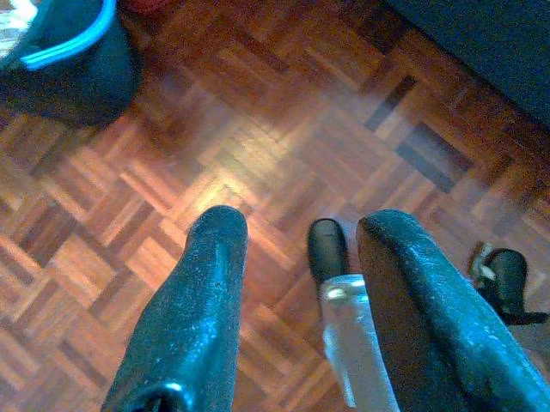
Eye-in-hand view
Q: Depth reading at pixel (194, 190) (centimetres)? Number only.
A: 67.4
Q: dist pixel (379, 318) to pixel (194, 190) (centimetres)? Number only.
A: 61.4
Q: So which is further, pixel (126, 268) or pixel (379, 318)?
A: pixel (126, 268)
